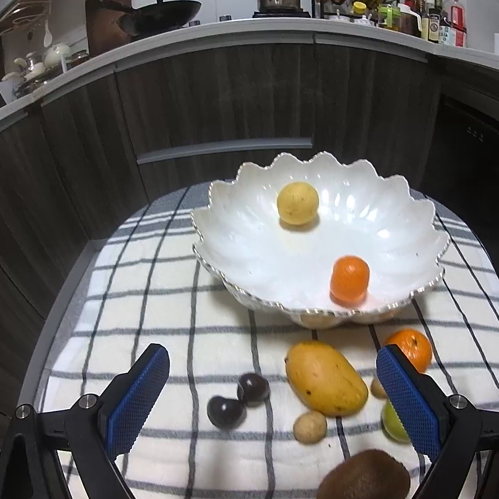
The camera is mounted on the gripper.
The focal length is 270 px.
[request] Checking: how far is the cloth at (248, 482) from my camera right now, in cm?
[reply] Approximately 15.5 centimetres
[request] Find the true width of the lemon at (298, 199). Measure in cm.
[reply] Approximately 5.2 centimetres
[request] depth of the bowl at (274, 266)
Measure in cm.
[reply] Approximately 30.4 centimetres
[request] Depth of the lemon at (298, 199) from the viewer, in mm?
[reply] Approximately 312 millimetres
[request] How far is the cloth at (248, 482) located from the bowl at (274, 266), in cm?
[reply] Approximately 22.5 centimetres
